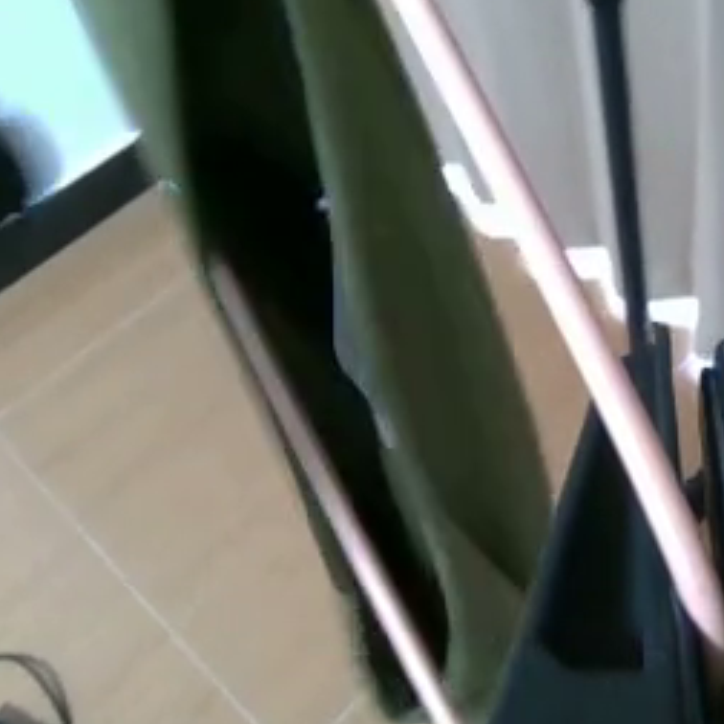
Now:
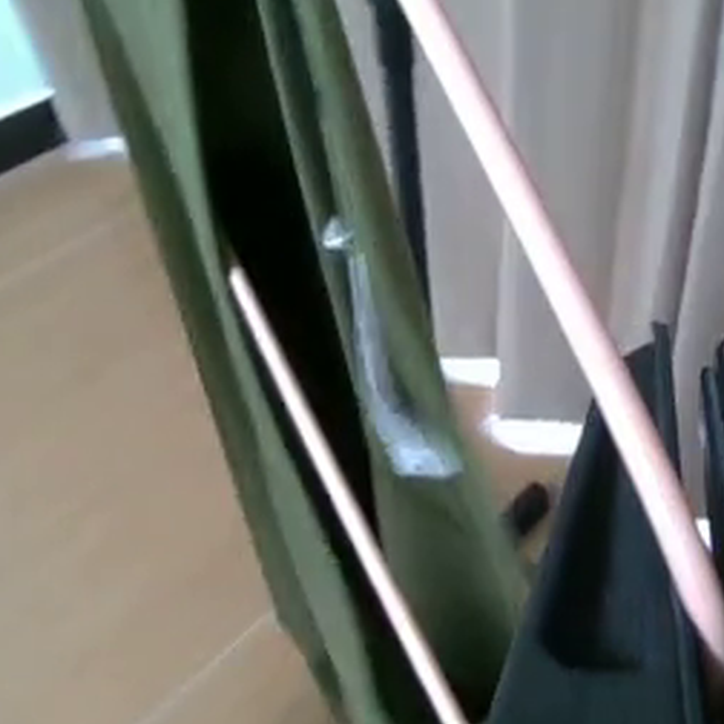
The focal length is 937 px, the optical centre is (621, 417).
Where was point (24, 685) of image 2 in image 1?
[275, 637]
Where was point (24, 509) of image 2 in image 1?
[259, 473]
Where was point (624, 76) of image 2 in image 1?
out of view
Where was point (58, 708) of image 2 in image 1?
[307, 658]
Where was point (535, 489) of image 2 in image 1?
out of view
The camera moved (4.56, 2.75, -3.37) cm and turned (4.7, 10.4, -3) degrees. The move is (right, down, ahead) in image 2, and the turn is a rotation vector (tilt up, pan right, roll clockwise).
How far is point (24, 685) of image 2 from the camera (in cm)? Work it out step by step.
In image 1: (275, 637)
Lens distortion: too large to triangulate
Estimated depth ≈ 111.9 cm
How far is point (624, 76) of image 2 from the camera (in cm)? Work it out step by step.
In image 1: out of view, so can't triangulate
Estimated depth ≈ 76.5 cm
